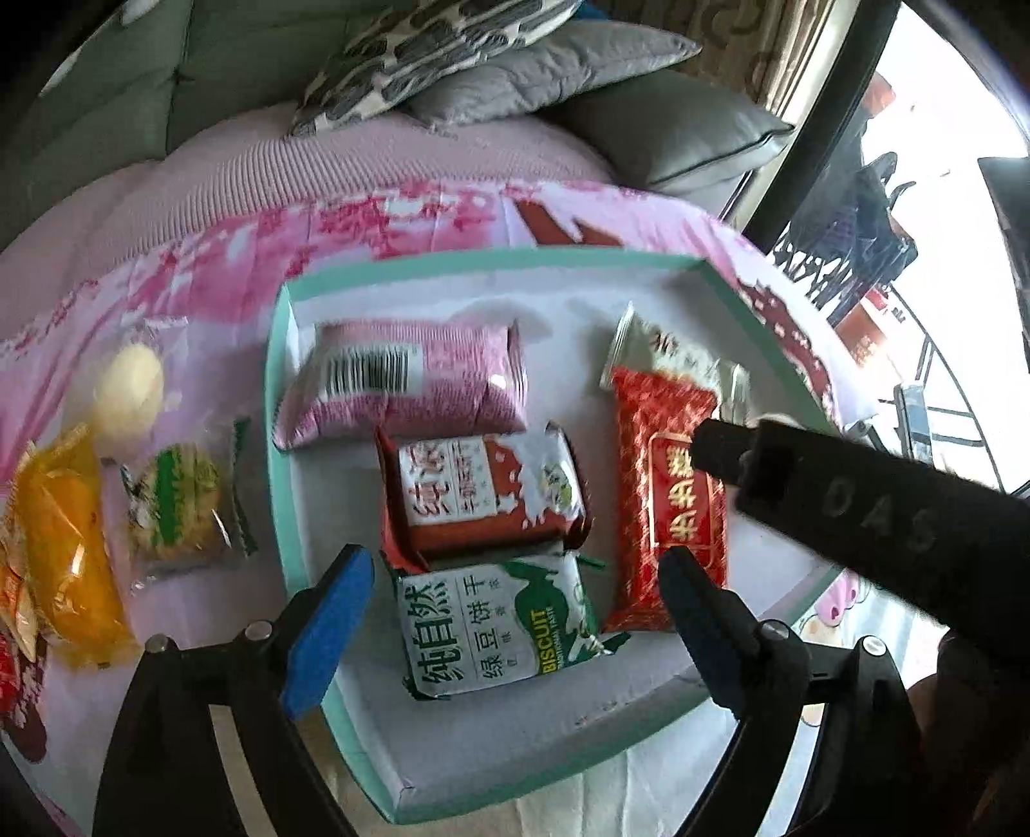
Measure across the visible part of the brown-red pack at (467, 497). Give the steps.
Actual span ≈ 7.1 cm
Edges: (384, 502), (586, 492)
Apparent span = √((586 − 384)² + (502 − 492)²) = 202 px
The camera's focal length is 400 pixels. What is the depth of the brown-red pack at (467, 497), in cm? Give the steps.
Depth = focal length × actual span / apparent span = 400 × 7.1 / 202 = 14.1 cm
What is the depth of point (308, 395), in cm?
13.1
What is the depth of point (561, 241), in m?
0.268
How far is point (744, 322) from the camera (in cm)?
24.0
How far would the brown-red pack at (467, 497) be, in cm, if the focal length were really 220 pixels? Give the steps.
Depth = focal length × actual span / apparent span = 220 × 7.1 / 202 = 7.7 cm
